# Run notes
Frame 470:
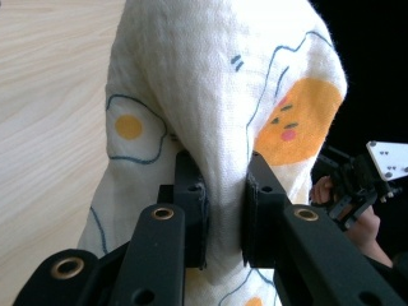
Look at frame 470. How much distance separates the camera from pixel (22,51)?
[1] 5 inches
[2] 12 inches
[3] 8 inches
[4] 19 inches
2

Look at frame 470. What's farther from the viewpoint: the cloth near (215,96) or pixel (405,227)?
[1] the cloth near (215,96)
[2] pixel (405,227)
2

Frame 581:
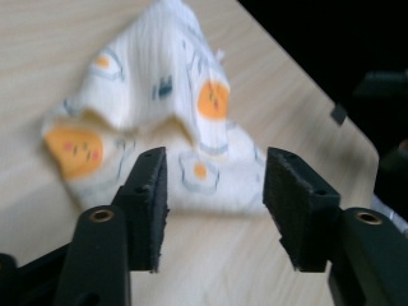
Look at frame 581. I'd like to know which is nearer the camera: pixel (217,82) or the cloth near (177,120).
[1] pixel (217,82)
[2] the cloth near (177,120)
2

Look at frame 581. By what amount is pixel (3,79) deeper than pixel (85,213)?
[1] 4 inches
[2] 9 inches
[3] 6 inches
1

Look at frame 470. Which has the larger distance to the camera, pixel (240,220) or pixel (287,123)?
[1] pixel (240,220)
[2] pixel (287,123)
2

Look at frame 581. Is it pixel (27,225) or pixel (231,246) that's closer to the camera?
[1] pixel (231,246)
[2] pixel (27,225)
2

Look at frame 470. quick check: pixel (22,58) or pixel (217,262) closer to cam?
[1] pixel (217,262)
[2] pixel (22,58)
1

